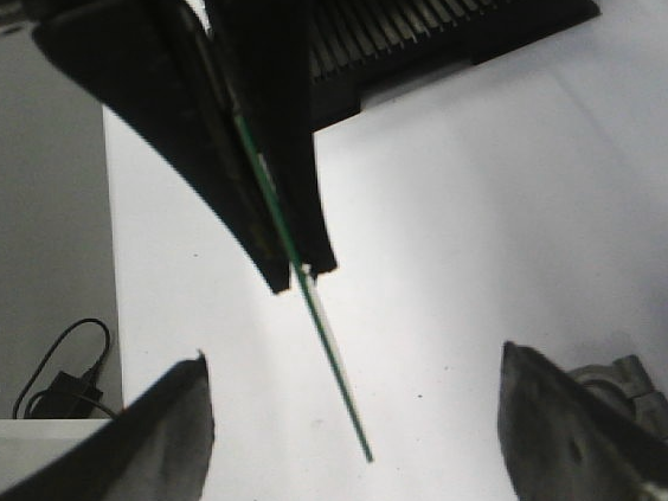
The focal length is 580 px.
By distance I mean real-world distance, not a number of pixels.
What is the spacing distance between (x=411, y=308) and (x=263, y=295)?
0.091m

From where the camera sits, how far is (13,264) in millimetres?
1485

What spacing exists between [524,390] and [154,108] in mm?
83

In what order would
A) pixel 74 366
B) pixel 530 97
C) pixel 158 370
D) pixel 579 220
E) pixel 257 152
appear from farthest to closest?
pixel 74 366 > pixel 530 97 > pixel 158 370 > pixel 579 220 > pixel 257 152

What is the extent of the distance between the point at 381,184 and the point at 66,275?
49.25 inches

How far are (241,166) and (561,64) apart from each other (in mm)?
330

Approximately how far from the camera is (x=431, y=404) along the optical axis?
295 mm

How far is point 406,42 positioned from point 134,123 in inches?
12.17

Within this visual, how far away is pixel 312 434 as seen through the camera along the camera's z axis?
11.97 inches

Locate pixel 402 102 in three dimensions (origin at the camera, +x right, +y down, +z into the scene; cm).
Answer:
(4.7, -10.3, 40.3)

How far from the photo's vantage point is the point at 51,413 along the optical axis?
121.8 centimetres

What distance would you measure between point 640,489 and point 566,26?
395 millimetres

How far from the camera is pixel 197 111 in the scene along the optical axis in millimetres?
110

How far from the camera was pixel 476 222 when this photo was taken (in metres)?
0.340

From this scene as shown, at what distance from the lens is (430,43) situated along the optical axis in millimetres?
386

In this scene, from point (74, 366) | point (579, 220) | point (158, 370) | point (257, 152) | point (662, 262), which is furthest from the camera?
point (74, 366)

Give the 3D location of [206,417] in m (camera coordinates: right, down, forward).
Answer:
(-0.024, 0.031, 0.112)

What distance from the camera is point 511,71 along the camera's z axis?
1.282 feet

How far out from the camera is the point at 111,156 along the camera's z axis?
1.486 feet

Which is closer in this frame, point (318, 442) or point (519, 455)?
point (519, 455)

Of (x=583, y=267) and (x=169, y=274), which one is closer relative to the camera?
(x=583, y=267)

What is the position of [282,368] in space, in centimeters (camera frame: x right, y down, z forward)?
(-2.9, 6.6, 32.6)

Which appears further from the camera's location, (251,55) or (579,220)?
(579,220)
